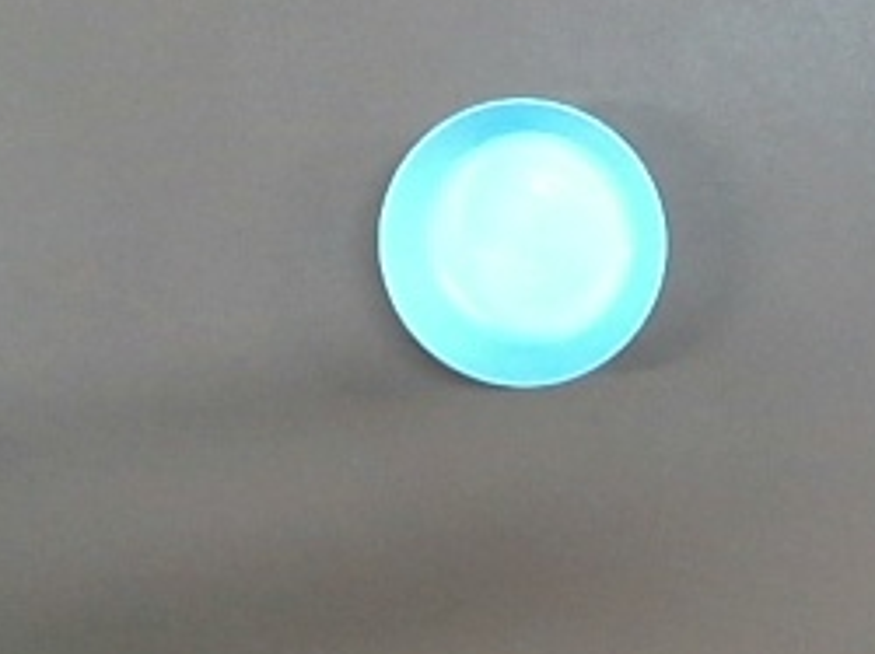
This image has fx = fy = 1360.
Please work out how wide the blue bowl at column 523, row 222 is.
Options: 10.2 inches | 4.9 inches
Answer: 4.9 inches
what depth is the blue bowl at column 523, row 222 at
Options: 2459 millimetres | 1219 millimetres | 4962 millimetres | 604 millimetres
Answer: 604 millimetres
